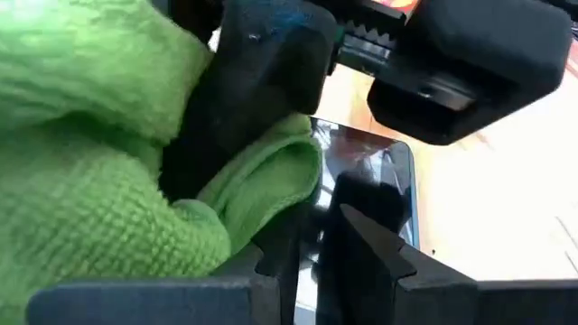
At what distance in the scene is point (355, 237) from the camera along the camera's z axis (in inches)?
3.18

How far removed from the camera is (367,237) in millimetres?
76

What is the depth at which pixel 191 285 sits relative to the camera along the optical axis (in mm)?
35

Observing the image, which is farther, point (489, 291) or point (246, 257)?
point (246, 257)

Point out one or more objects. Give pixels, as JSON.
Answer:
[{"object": "cloth", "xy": [118, 171]}, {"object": "tablet", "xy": [379, 171]}]

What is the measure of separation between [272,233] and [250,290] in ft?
0.146

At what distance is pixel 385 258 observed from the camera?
6.5 centimetres

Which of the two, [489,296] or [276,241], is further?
[276,241]

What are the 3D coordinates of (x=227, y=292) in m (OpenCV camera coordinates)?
(-0.008, 0.015, 0.035)

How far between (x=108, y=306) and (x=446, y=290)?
1.77 inches

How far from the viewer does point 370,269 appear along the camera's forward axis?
6.9cm

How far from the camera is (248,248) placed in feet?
0.230

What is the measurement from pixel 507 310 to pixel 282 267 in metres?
0.040

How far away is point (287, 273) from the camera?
6.0 cm

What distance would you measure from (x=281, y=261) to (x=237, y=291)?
3.1 centimetres

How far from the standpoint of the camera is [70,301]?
1.41 inches

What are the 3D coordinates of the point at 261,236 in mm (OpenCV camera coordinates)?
(-8, 19, 77)
